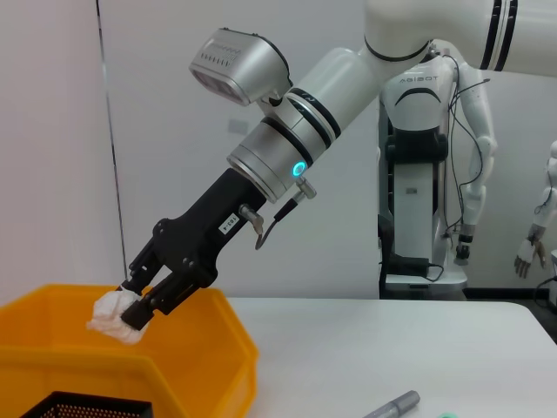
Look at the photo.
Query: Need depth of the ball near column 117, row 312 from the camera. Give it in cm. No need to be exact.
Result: around 44 cm
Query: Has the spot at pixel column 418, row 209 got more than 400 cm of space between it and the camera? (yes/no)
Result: no
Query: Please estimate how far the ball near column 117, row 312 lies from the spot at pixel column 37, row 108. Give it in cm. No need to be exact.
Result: around 33 cm
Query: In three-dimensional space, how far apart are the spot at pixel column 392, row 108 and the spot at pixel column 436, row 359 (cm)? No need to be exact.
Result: around 180 cm
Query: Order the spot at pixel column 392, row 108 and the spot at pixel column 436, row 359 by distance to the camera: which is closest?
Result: the spot at pixel column 436, row 359
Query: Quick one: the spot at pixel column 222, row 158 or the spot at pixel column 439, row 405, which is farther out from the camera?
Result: the spot at pixel column 222, row 158
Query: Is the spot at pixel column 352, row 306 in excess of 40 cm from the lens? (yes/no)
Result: yes
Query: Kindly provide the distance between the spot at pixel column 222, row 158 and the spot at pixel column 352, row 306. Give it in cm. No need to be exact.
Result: around 29 cm
